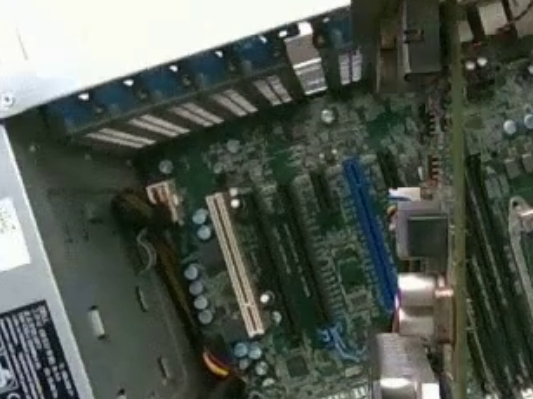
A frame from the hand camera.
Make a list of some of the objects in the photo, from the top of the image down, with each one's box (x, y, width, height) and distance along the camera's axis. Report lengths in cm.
1. blue object: [323, 10, 31, 40], 29.6 cm
2. blue object: [234, 36, 49, 35], 29.2 cm
3. blue object: [188, 52, 39, 36], 29.0 cm
4. blue object: [139, 66, 49, 33], 28.8 cm
5. blue object: [94, 82, 48, 32], 29.0 cm
6. blue object: [49, 95, 48, 37], 29.3 cm
7. blue object: [342, 158, 56, 156], 40.3 cm
8. blue object: [318, 323, 47, 40], 40.7 cm

